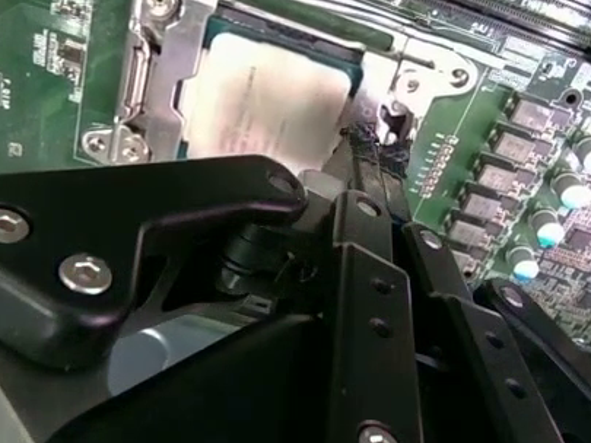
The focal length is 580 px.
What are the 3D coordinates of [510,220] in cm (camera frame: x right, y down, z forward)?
(6.7, 0.0, 17.9)

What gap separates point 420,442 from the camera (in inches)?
2.61

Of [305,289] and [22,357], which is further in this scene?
[305,289]

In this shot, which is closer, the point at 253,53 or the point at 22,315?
the point at 22,315

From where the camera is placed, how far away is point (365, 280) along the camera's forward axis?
9.1cm

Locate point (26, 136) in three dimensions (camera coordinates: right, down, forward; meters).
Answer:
(-0.083, -0.026, 0.181)

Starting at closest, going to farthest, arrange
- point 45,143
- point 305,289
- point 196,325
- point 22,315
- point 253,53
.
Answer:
1. point 22,315
2. point 305,289
3. point 253,53
4. point 45,143
5. point 196,325

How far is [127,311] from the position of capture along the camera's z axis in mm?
74

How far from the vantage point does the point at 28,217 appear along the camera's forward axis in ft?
0.254

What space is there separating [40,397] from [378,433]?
0.129 ft

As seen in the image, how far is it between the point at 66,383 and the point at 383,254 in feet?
0.189

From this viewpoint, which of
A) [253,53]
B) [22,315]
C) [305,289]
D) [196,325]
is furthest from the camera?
[196,325]

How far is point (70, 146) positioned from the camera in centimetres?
18.1

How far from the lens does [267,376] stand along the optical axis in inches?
3.00

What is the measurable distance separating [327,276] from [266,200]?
19mm

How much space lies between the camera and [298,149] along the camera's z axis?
0.165 m

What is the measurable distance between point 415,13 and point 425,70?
0.049 ft

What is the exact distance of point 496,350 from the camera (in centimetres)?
8.9

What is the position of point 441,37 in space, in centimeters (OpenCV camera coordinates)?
(3.8, -4.9, 15.0)

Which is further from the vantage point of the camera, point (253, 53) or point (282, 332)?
point (253, 53)

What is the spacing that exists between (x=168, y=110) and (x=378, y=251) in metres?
0.085

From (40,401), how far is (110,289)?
0.049ft

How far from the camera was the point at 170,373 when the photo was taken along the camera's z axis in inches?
2.84
